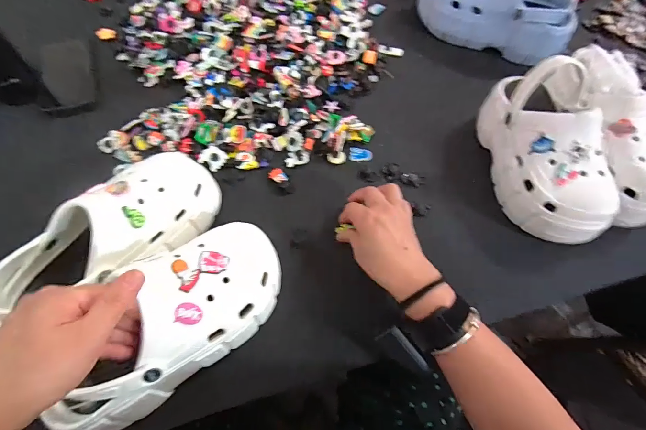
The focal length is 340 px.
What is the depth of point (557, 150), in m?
0.387
